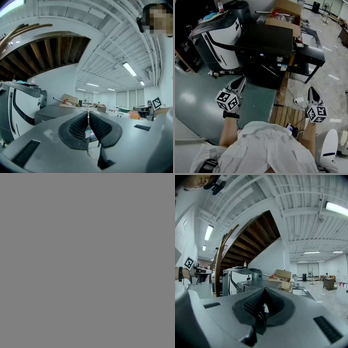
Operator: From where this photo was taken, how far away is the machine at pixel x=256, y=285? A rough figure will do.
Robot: Roughly 0.7 metres.
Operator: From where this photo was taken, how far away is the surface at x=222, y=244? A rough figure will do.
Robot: Roughly 1.6 metres.
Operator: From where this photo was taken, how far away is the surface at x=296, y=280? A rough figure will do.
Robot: Roughly 4.3 metres.
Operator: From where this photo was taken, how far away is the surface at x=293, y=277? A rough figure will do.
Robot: Roughly 4.5 metres.
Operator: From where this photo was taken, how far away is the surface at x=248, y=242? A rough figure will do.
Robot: Roughly 1.5 metres.
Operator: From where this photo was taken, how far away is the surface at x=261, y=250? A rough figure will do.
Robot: Roughly 2.1 metres.
